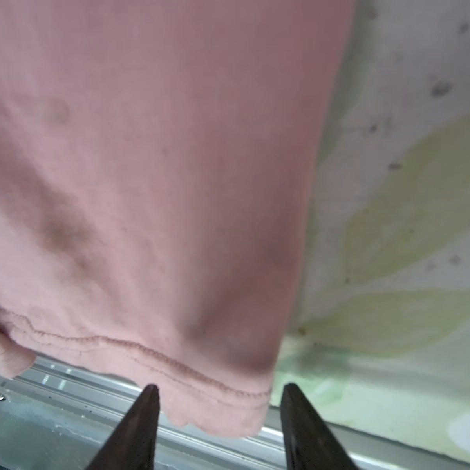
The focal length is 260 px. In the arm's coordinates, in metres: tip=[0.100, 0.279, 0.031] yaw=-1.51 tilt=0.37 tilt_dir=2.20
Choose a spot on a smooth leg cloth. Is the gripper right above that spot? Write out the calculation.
Smooth leg cloth: at (85, 145)
Going straight down, the gripper lands at: (222, 384)
Gap right in the picture ~ -0.035 m
Gap up in the picture ~ 0.077 m
Picture right, in the arm's axes = (cos(yaw), sin(yaw)) = (cos(-1.51), sin(-1.51)) = (0.061, -0.998)
Picture up, in the arm's axes = (-sin(yaw), cos(yaw)) = (0.998, 0.061)
Move = gap right * picture right + gap up * picture up = -0.035 * (0.061, -0.998) + 0.077 * (0.998, 0.061) = (0.075, 0.040) m
Goal = tip + move = (0.100, 0.279) + (0.075, 0.040) = (0.175, 0.319) m
Length of the move = sqrt(0.075**2 + 0.040**2) = 0.085 m
Lined up (within 0.02 m)? 0.085 >= 0.02, so no
